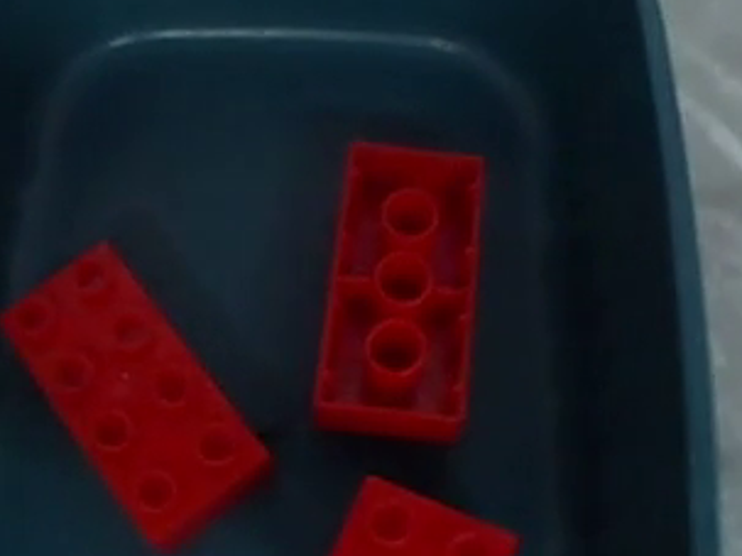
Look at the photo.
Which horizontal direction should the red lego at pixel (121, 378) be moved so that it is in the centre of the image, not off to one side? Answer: Right.
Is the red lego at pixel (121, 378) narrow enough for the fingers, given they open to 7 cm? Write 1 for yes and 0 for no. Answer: 1
